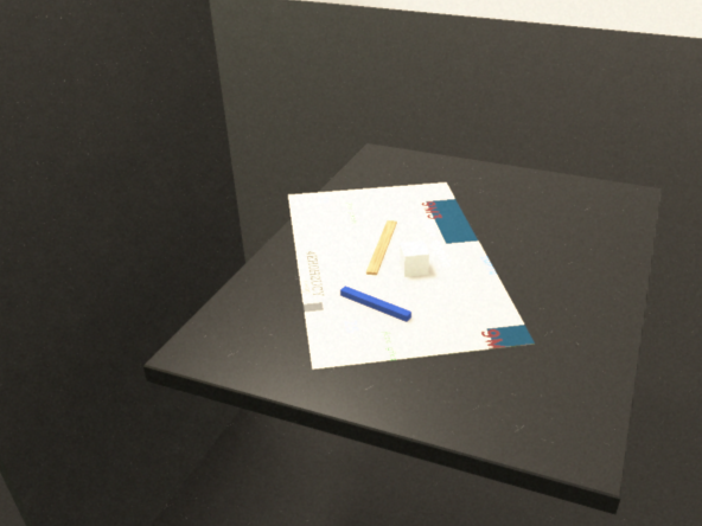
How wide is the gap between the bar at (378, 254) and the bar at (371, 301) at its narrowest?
2.0 inches
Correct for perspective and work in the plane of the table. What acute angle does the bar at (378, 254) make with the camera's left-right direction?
76 degrees
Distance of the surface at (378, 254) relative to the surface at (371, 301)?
5.2 inches
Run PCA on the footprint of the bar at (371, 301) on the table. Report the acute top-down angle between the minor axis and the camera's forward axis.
36 degrees
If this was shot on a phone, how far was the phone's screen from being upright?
33 degrees
